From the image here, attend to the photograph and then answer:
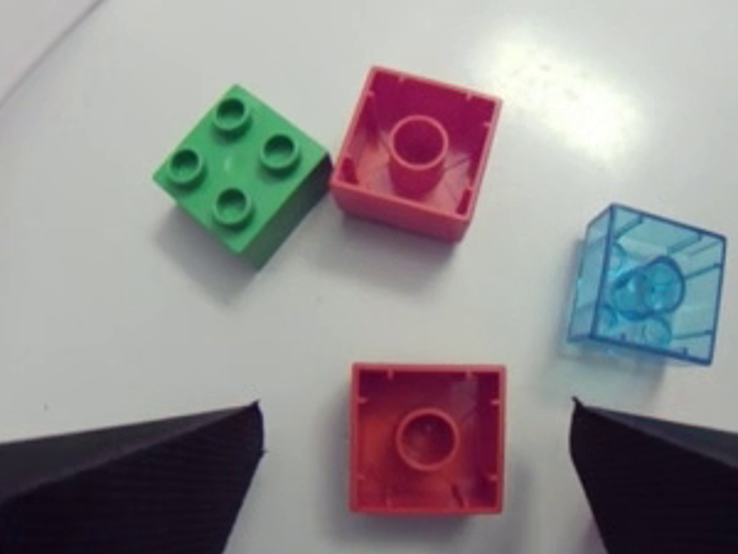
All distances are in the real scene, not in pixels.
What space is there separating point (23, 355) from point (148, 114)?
8.0cm

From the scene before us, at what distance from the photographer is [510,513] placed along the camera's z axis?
4.99 inches

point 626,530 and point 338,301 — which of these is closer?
point 626,530

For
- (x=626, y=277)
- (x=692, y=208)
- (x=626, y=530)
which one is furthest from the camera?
(x=692, y=208)

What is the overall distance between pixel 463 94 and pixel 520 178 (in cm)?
3.1

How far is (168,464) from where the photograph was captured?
75 mm

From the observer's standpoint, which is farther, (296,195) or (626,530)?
(296,195)

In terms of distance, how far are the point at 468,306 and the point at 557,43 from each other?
0.083 meters

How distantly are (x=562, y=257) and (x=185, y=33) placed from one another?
0.129 metres

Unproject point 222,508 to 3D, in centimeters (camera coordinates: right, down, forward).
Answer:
(-2.7, 4.1, 9.2)

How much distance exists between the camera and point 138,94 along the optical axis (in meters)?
0.152

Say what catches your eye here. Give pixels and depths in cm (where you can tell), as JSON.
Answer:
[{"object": "red brick", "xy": [426, 439], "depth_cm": 11.4}, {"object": "green brick", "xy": [242, 173], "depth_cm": 12.5}, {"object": "clear blue brick", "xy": [653, 284]}]

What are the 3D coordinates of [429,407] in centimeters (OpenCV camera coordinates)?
(1.2, 2.8, 11.5)

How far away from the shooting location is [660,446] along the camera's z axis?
0.072m

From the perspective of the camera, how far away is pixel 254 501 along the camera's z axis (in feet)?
0.430

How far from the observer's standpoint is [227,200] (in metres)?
0.123

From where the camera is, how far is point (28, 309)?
0.143 meters

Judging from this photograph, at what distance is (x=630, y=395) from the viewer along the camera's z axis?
0.130 meters
